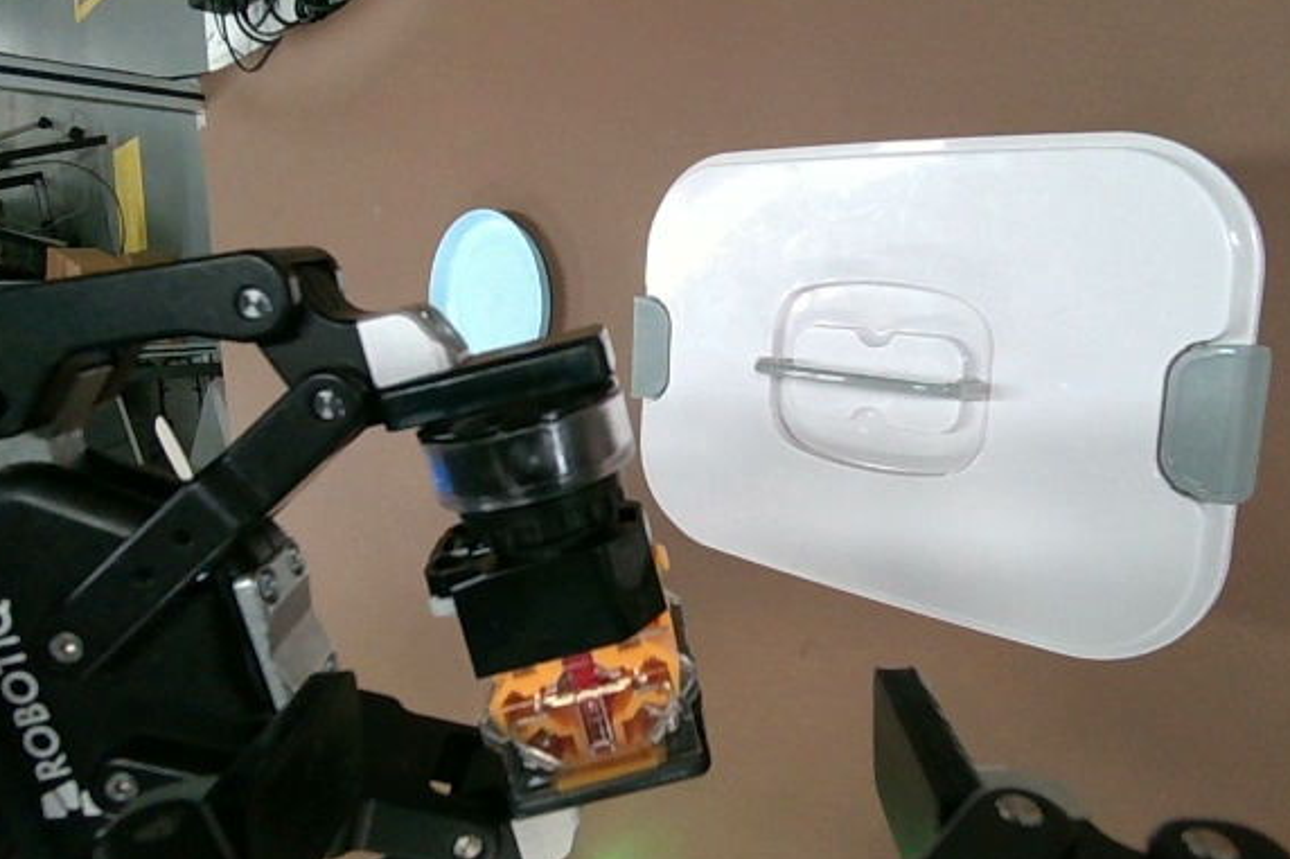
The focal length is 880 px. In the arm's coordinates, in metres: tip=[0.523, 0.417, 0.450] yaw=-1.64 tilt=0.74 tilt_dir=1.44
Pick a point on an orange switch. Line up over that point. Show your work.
Orange switch: pixel (592, 711)
Spot straight below the gripper: (617, 686)
Offset right in the picture: about 0.011 m, ignoring height (the point only appears left of the landing spot because of the viewpoint)
Offset up in the picture: about 0.005 m, ignoring height (the point only appears below the landing spot because of the viewpoint)
Picture right, in the arm's axes = (cos(yaw), sin(yaw)) = (cos(-1.64), sin(-1.64)) = (-0.069, -0.998)
Picture up, in the arm's axes = (-sin(yaw), cos(yaw)) = (0.998, -0.069)
Move = offset right * picture right + offset up * picture up = 0.011 * (-0.069, -0.998) + 0.005 * (0.998, -0.069) = (0.004, -0.011) m
New position = tip + move = (0.523, 0.417) + (0.004, -0.011) = (0.527, 0.406) m
Distance to move = sqrt(0.004^2 + (-0.011)^2) = 0.012 m
Lined up to begin with (within 0.02 m)? 0.012 < 0.02, so yes
